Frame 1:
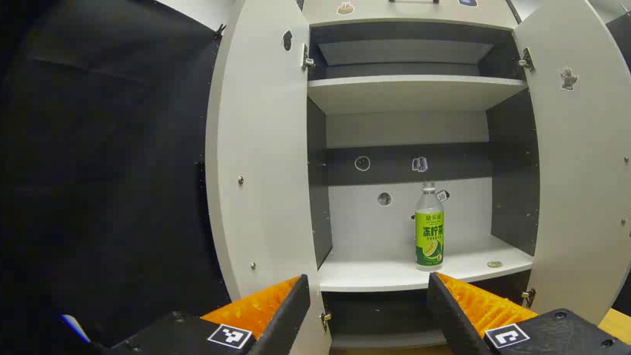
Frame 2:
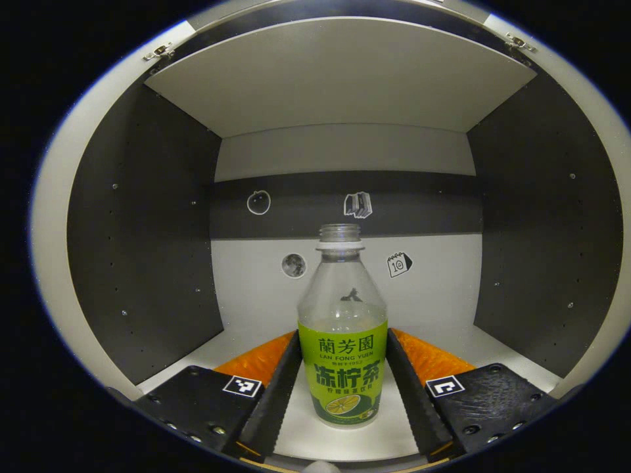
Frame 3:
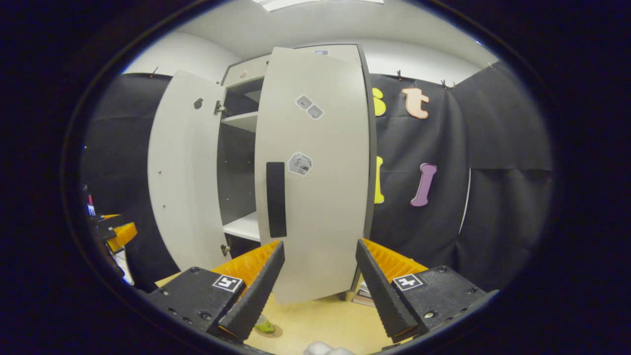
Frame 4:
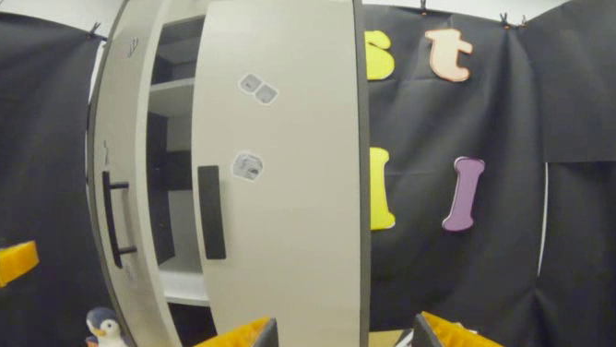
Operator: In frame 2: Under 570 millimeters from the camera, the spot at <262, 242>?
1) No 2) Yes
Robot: 2)
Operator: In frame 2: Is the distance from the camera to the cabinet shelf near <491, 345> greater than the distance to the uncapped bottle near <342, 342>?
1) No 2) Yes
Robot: 2)
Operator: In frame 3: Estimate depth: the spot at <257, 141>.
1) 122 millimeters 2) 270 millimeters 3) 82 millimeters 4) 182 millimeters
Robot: 2)
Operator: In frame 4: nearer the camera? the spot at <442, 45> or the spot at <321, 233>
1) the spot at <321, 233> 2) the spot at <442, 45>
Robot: 1)
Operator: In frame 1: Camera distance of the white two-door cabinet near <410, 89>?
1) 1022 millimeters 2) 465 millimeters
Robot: 2)
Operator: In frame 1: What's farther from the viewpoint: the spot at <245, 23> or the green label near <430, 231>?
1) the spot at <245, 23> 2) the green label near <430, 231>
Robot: 2)
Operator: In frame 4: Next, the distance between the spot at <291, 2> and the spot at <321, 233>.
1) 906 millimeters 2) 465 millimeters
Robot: 2)
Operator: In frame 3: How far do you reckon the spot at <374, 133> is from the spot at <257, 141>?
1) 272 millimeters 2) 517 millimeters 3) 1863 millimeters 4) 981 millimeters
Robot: 1)
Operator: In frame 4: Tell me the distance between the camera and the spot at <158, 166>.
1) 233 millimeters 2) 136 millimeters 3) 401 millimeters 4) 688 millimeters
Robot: 4)
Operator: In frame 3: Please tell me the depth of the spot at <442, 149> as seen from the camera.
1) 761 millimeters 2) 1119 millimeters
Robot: 1)
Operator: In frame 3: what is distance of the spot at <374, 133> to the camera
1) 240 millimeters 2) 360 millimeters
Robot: 2)
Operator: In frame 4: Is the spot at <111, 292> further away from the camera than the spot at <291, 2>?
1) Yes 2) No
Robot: 1)
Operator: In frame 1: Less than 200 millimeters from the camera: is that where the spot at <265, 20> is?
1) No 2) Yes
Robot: 1)
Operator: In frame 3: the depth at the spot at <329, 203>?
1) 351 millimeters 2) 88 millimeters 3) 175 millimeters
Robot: 1)
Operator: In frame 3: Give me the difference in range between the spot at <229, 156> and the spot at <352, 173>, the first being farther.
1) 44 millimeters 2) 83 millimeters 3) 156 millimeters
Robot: 3)
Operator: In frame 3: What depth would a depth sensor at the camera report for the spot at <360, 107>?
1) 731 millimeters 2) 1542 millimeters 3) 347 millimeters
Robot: 3)
